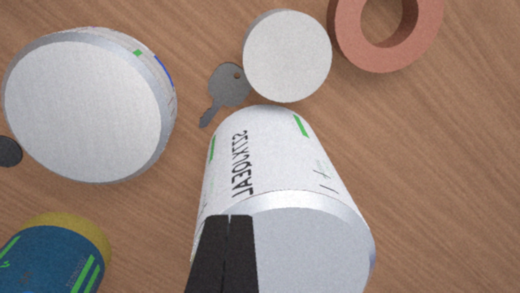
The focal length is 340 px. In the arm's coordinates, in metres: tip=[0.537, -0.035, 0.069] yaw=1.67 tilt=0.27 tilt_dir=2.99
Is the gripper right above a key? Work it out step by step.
Key: pixel (225, 89)
Spot straight below the gripper: (231, 106)
Error right in the image: about -0.004 m
Error up in the image: about 0.012 m
Image right, in the arm's axes = (cos(yaw), sin(yaw)) = (cos(1.67), sin(1.67)) = (-0.099, 0.995)
Image up, in the arm's axes = (-sin(yaw), cos(yaw)) = (-0.995, -0.099)
Move = error right * image right + error up * image up = -0.004 * (-0.099, 0.995) + 0.012 * (-0.995, -0.099) = (-0.012, -0.005) m
Target = tip + move = (0.537, -0.035) + (-0.012, -0.005) = (0.525, -0.040) m
Length of the move = sqrt((-0.012)^2 + (-0.005)^2) = 0.013 m
Lined up (within 0.02 m)? 0.013 < 0.02, so yes
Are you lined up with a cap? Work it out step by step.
Cap: pixel (286, 54)
Spot straight below the gripper: (231, 106)
Error right in the image: about 0.030 m
Error up in the image: about 0.037 m
Image right, in the arm's axes = (cos(yaw), sin(yaw)) = (cos(1.67), sin(1.67)) = (-0.099, 0.995)
Image up, in the arm's axes = (-sin(yaw), cos(yaw)) = (-0.995, -0.099)
Move = error right * image right + error up * image up = 0.030 * (-0.099, 0.995) + 0.037 * (-0.995, -0.099) = (-0.040, 0.026) m
Target = tip + move = (0.537, -0.035) + (-0.040, 0.026) = (0.497, -0.009) m
Length of the move = sqrt((-0.040)^2 + 0.026^2) = 0.048 m
Lined up (within 0.02 m)? 0.048 >= 0.02, so no
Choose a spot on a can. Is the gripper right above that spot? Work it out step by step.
Can: pixel (287, 203)
Spot straight below the gripper: (231, 106)
Error right in the image: about 0.019 m
Error up in the image: about -0.001 m
Image right, in the arm's axes = (cos(yaw), sin(yaw)) = (cos(1.67), sin(1.67)) = (-0.099, 0.995)
Image up, in the arm's axes = (-sin(yaw), cos(yaw)) = (-0.995, -0.099)
Move = error right * image right + error up * image up = 0.019 * (-0.099, 0.995) + (-0.001) * (-0.995, -0.099) = (-0.001, 0.019) m
Target = tip + move = (0.537, -0.035) + (-0.001, 0.019) = (0.536, -0.016) m
Length of the move = sqrt((-0.001)^2 + 0.019^2) = 0.019 m
Lined up (within 0.02 m)? 0.019 < 0.02, so yes
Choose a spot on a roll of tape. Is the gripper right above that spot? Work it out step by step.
Roll of tape: pixel (392, 49)
Spot straight below the gripper: (231, 106)
Error right in the image: about 0.091 m
Error up in the image: about 0.036 m
Image right, in the arm's axes = (cos(yaw), sin(yaw)) = (cos(1.67), sin(1.67)) = (-0.099, 0.995)
Image up, in the arm's axes = (-sin(yaw), cos(yaw)) = (-0.995, -0.099)
Move = error right * image right + error up * image up = 0.091 * (-0.099, 0.995) + 0.036 * (-0.995, -0.099) = (-0.045, 0.087) m
Target = tip + move = (0.537, -0.035) + (-0.045, 0.087) = (0.492, 0.052) m
Length of the move = sqrt((-0.045)^2 + 0.087^2) = 0.098 m
Lined up (within 0.02 m)? 0.098 >= 0.02, so no
